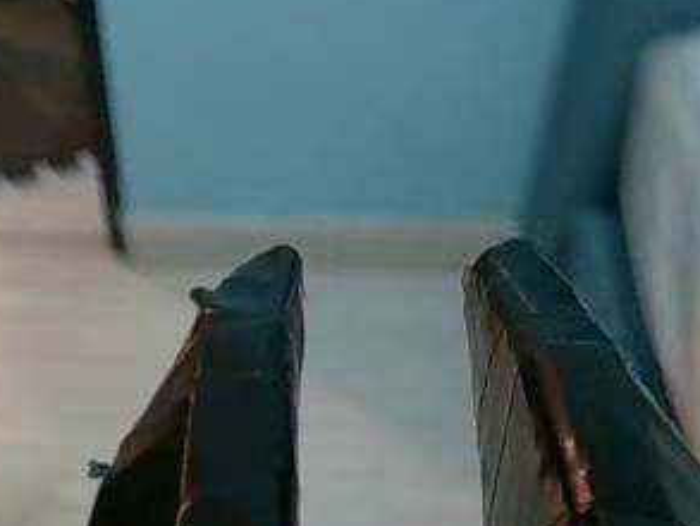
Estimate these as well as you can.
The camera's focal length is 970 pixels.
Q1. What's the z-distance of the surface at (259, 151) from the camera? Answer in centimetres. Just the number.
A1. 92.9

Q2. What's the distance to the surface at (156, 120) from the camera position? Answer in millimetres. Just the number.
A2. 902

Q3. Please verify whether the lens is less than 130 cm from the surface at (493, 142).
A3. yes

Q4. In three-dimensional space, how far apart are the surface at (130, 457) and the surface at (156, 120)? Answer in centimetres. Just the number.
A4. 85.5

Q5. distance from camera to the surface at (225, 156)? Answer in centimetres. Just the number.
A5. 93.5

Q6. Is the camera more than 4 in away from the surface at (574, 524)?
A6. no

